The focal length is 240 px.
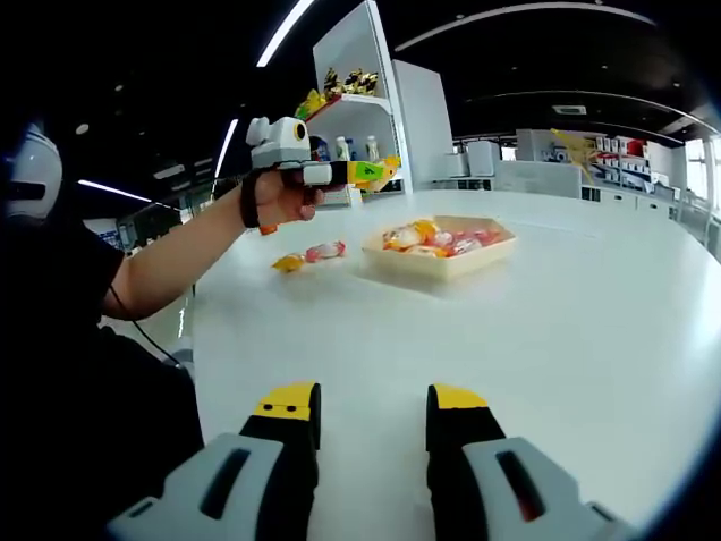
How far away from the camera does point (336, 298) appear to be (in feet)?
0.856

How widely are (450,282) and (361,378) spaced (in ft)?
0.493

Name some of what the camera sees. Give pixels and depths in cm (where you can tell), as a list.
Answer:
- white table [587,338]
- bowl [443,262]: 23.3 cm

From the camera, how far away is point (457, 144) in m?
5.029

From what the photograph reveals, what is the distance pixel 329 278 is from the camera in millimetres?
317

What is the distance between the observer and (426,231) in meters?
0.305

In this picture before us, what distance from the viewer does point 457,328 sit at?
175 mm

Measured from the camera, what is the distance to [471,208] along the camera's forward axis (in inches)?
24.45

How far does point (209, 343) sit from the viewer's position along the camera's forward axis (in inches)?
8.23

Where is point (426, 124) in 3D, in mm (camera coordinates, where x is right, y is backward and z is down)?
(842, -2598, -1905)

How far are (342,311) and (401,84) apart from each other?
10.278 feet

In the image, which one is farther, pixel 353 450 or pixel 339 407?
pixel 339 407

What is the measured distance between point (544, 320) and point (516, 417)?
100 mm

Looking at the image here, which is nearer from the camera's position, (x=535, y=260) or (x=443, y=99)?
(x=535, y=260)

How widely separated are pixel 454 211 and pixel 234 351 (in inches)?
24.03

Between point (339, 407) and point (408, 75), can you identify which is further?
point (408, 75)

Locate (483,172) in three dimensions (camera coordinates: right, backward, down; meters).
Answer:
(1.280, -2.117, -1.029)

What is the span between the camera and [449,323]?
183 mm
